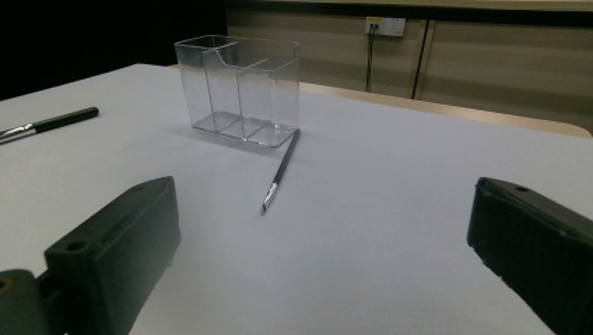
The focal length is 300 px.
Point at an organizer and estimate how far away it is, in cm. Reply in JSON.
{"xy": [239, 70], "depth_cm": 29.9}
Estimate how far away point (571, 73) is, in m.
1.131
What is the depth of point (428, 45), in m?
1.310
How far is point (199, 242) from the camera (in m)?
0.218
